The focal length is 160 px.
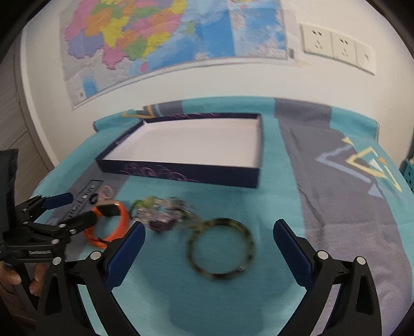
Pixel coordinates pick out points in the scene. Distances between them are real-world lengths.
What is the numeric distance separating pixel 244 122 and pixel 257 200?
20.1cm

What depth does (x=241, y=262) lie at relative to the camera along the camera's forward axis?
0.123 meters

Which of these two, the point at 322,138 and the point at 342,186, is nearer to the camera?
the point at 342,186

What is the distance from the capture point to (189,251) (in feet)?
0.449

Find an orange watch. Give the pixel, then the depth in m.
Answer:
[113,222], 0.174 m

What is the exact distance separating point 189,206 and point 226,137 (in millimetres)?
164

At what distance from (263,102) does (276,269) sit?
14.79 inches

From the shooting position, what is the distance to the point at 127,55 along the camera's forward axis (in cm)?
34.1

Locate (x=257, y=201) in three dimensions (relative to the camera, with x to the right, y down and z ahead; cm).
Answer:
(5.6, 2.6, 17.1)

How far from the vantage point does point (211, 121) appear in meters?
0.331

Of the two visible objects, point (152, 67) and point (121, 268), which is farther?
point (152, 67)

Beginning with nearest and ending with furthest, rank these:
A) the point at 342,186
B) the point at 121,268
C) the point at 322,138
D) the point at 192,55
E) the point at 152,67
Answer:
the point at 121,268 < the point at 342,186 < the point at 322,138 < the point at 192,55 < the point at 152,67

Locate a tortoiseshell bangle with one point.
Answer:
[220, 248]

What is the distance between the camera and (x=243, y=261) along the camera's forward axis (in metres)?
0.123

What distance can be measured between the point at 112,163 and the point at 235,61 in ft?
1.201

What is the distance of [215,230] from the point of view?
0.499 feet

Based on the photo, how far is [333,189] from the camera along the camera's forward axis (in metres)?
0.159

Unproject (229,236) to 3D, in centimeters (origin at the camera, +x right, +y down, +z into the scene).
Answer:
(2.1, 5.6, 14.5)

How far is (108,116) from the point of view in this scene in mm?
498

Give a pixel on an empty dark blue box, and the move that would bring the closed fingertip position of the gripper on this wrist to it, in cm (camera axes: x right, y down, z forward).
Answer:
(180, 174), offset (-3.7, -4.2, 7.7)
